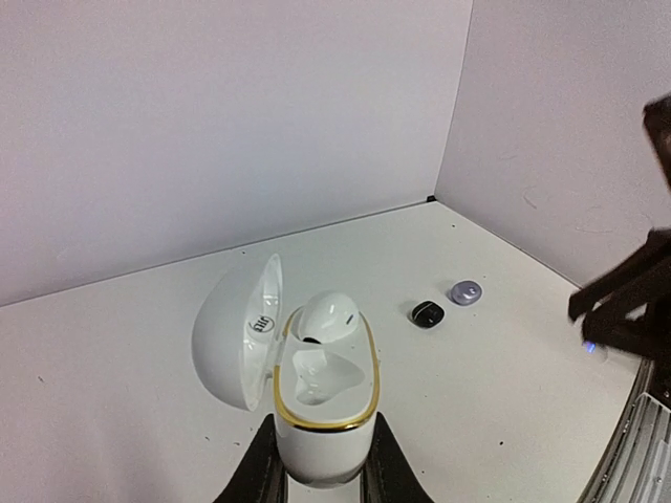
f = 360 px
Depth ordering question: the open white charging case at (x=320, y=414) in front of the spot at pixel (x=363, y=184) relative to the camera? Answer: Yes
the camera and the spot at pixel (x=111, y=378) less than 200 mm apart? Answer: No
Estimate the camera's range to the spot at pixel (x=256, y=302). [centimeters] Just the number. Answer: 8.8
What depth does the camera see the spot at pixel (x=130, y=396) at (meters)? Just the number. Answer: 0.375
